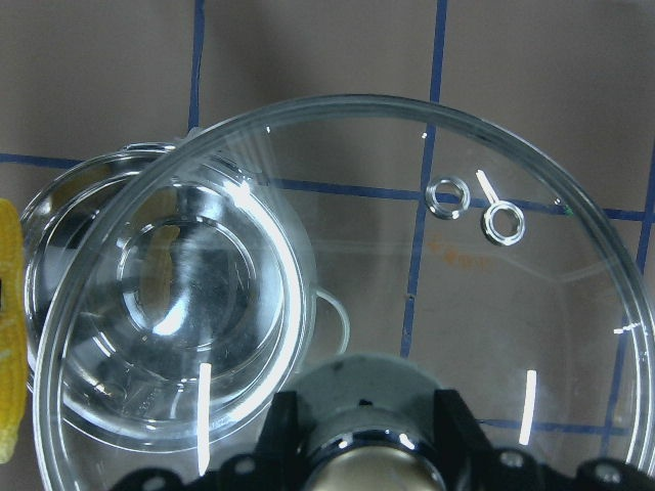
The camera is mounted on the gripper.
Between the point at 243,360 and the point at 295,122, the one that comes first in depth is the point at 295,122.
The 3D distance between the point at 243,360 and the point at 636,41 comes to 50.0 cm.
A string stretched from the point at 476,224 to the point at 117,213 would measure 39.0 cm.
